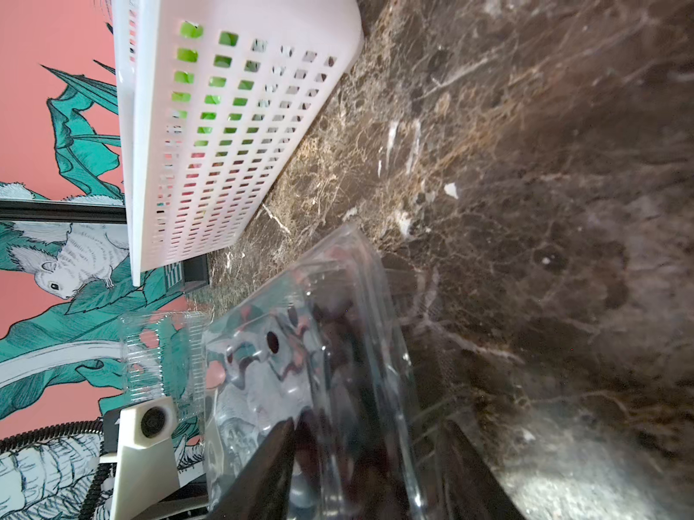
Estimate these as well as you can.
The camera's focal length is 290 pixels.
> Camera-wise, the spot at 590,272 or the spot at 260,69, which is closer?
The spot at 590,272.
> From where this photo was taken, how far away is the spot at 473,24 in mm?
118 mm.
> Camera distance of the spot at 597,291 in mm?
88 mm.
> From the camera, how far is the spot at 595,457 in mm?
89 mm.
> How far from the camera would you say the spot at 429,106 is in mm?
137 mm.
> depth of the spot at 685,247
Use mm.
72 mm.
